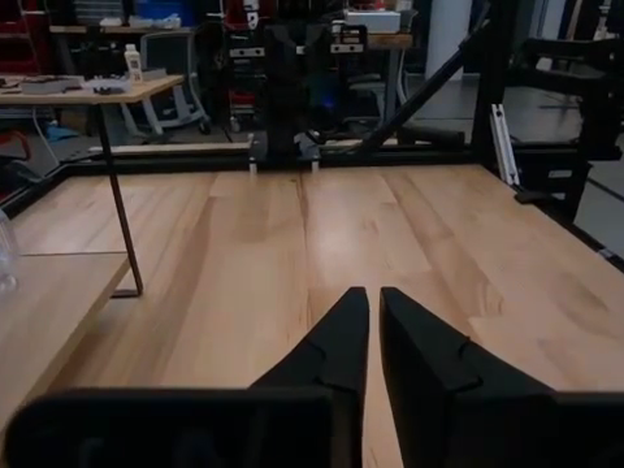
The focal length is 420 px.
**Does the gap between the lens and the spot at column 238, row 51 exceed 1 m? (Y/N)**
N

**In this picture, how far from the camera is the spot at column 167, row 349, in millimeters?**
about 347 mm

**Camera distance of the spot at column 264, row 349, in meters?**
about 0.344 m

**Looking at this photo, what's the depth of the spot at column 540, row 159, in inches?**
about 29.1 in

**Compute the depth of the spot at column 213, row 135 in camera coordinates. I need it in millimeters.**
about 3361 mm

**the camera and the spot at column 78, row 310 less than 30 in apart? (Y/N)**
Y

